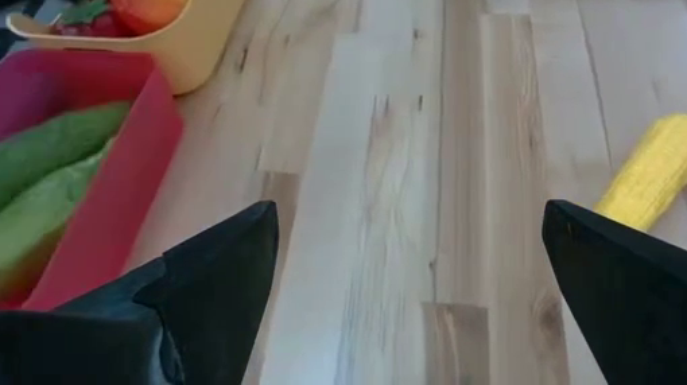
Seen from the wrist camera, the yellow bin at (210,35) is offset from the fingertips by 14.6 cm to the left.
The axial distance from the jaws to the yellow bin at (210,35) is 28.0 cm.
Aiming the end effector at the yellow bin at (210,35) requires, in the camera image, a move up.
